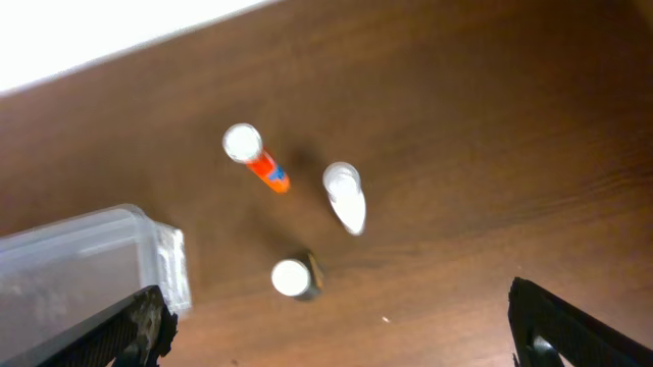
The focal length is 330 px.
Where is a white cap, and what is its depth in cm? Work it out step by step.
Pixel: (291, 274)
Endpoints: (271, 277), (310, 277)
Size in pixels = 310 - 271 = 39 px
True size ≈ 3.5 cm
Depth = focal length × true size / size in pixels = 330 × 3.5 / 39 = 29.6 cm
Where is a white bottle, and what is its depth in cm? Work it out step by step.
Pixel: (341, 178)
Endpoints: (332, 204), (363, 193)
Size in pixels = √((363 - 332)² + (204 - 193)²) = 33 px
True size ≈ 3.0 cm
Depth = focal length × true size / size in pixels = 330 × 3.0 / 33 = 30.0 cm
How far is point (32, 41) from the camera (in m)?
0.470
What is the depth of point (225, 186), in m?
0.441
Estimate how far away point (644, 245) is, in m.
0.360
